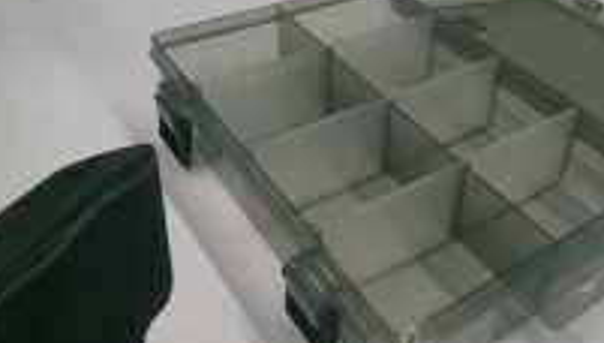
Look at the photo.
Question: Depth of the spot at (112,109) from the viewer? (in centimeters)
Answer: Close to 33.7 centimeters.

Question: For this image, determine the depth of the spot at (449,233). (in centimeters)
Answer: Around 25.5 centimeters.

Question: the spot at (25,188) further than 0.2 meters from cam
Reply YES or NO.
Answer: YES

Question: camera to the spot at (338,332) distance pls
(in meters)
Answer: Depth: 0.211 meters.

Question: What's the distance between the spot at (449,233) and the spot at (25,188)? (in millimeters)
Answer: It comes to 176 millimeters.

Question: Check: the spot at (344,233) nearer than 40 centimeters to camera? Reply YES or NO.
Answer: YES

